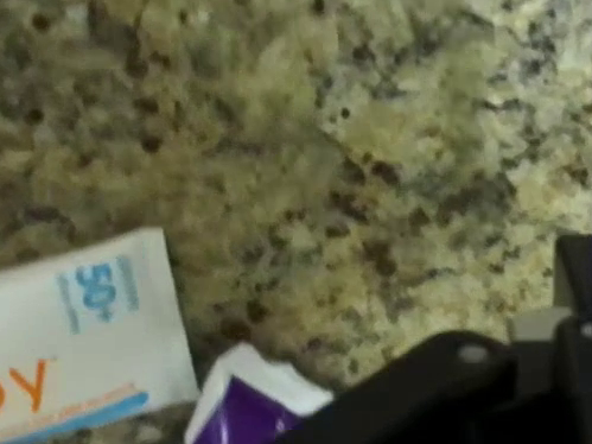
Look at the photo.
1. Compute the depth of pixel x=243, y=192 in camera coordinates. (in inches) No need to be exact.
8
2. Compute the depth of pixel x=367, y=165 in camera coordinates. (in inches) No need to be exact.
8
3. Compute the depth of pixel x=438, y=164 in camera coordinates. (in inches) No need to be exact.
9
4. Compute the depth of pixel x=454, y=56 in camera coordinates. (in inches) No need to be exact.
8
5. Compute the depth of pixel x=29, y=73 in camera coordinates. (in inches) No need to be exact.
8
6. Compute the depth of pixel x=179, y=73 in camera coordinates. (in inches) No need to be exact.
8
